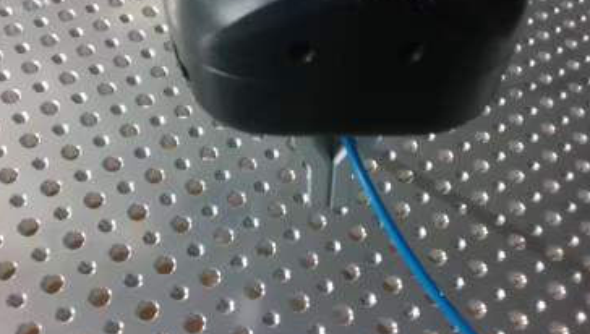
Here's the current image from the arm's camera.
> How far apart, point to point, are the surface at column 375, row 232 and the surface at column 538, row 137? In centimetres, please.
12.2 centimetres
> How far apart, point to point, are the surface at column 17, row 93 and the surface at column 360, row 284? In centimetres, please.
19.2 centimetres
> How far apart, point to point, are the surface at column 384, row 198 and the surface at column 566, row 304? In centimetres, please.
9.8 centimetres
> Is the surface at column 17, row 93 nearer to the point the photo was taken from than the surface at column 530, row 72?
yes
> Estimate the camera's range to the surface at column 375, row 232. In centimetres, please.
23.8 centimetres
